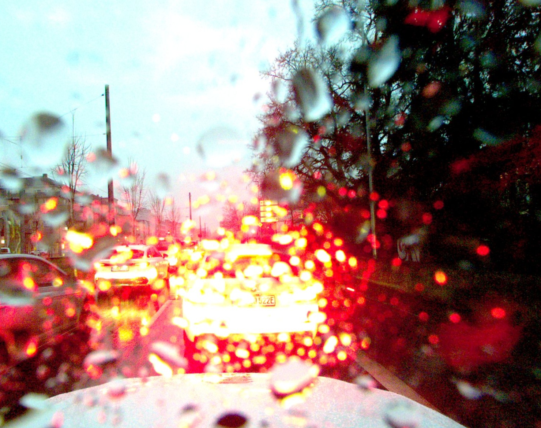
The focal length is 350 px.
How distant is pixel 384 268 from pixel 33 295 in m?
8.99

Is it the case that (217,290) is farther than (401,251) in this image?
No

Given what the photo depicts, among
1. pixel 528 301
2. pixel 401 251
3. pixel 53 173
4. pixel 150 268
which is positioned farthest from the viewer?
pixel 53 173

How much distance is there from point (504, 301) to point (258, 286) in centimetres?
441

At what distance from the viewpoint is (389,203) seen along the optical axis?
14.8m

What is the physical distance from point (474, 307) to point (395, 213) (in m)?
7.91

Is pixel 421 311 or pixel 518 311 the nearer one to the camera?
pixel 518 311

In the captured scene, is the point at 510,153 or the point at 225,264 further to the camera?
the point at 510,153

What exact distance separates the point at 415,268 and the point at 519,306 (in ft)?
9.98

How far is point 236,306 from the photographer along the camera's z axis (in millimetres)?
4250

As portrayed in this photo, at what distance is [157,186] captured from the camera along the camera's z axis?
3327 cm

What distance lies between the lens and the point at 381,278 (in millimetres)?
10690

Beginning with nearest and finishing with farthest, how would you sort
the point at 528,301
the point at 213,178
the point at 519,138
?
the point at 528,301 → the point at 519,138 → the point at 213,178

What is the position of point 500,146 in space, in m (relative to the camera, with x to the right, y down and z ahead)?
(4.19, -1.22, 7.44)

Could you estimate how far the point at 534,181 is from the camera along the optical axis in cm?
735

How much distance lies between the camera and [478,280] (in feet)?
22.7

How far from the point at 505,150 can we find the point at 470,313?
3.20 m

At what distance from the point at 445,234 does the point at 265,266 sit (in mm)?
6917

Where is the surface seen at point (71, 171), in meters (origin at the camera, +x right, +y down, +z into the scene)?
(-7.74, -1.65, 12.92)

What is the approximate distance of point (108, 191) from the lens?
59.4 ft

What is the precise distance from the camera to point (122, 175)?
23.1m

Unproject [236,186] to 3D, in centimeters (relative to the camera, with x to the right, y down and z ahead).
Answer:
(-440, -329, 4364)

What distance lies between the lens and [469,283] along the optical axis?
7181mm
